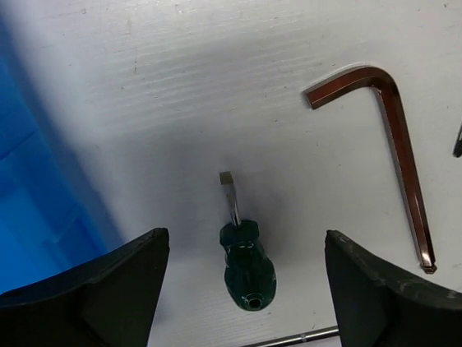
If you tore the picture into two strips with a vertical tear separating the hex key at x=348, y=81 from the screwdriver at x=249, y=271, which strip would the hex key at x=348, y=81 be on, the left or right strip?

right

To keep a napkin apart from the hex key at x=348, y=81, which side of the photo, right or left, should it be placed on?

left

